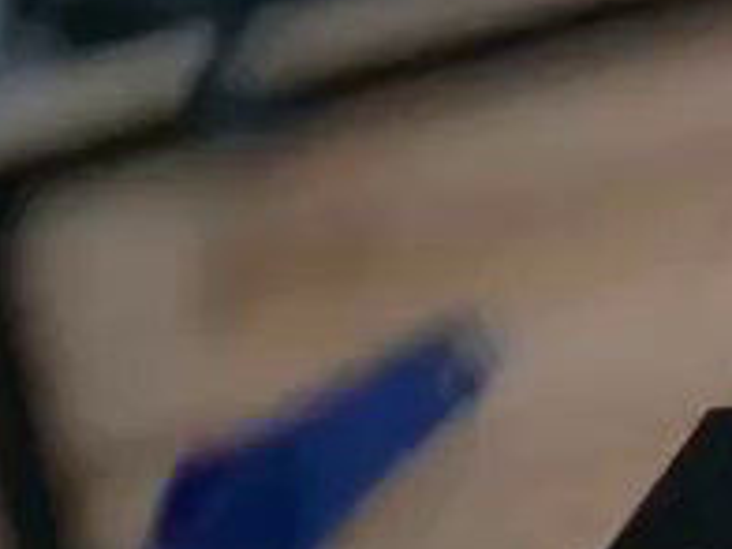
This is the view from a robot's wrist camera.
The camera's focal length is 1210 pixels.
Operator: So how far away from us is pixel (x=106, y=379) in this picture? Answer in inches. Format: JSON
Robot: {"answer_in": 18.3}
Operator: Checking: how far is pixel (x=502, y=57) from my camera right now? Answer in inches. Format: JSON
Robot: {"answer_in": 17.6}
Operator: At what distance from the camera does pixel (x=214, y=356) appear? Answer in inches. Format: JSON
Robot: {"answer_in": 18.0}
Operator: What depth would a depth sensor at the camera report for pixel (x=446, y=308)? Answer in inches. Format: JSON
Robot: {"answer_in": 17.5}
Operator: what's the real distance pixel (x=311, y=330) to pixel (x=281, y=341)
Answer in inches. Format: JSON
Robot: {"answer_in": 0.4}
